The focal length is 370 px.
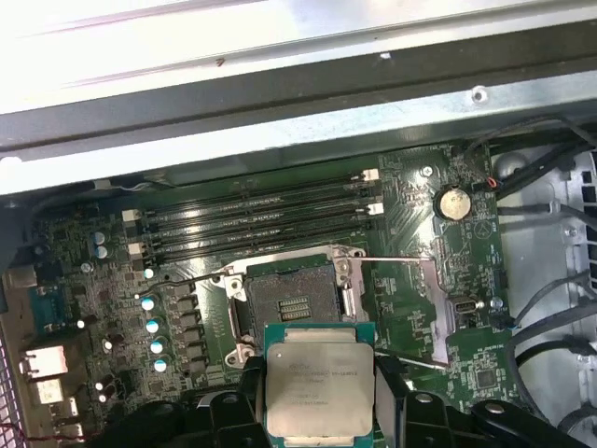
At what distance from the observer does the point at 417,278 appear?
24.7cm

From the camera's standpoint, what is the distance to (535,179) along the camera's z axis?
0.252m

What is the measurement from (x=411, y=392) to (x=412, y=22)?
0.805ft

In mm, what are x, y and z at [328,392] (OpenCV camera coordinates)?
(13, 65, 146)

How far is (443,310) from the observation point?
24.7 cm

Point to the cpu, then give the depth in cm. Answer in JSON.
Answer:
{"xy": [320, 385], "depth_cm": 14.6}

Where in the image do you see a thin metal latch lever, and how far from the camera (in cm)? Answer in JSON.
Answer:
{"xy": [395, 259], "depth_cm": 24.4}

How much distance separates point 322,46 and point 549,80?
7.91 inches

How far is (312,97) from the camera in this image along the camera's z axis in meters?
0.089

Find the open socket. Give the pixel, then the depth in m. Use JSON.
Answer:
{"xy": [290, 301], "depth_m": 0.243}

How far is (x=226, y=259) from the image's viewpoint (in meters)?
0.243

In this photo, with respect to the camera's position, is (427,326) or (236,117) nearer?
(236,117)

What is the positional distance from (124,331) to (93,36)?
0.659 ft

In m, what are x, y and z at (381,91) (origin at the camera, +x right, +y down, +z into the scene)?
(0.021, -0.034, 0.090)

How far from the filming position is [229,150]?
0.298 ft

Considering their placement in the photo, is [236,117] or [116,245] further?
[116,245]

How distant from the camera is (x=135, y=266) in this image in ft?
0.737

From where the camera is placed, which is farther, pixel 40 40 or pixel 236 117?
pixel 40 40

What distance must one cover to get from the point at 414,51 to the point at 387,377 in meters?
0.106

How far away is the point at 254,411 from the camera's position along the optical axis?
118mm
